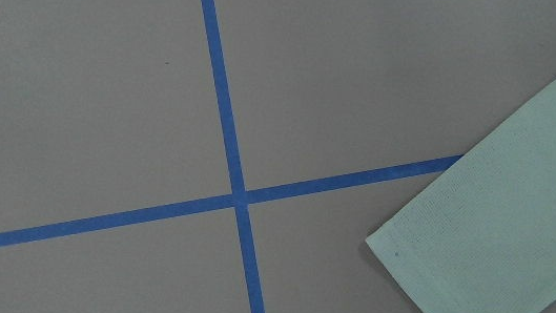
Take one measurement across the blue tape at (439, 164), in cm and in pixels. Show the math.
Physical span: about 16.2 cm
Opposite edges: (247, 197), (454, 162)
Span in pixels = sqrt((454 - 247)^2 + (197 - 162)^2) = 210 px
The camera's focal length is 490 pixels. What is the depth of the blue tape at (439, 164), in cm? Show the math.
Distance = focal length * physical span / span in pixels = 490 * 16.2 / 210 = 37.8 cm
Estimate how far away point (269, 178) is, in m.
0.37
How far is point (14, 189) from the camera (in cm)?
36.8
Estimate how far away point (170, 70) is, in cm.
38.2
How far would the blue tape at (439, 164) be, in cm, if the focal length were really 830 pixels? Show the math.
Distance = focal length * physical span / span in pixels = 830 * 16.2 / 210 = 64.0 cm
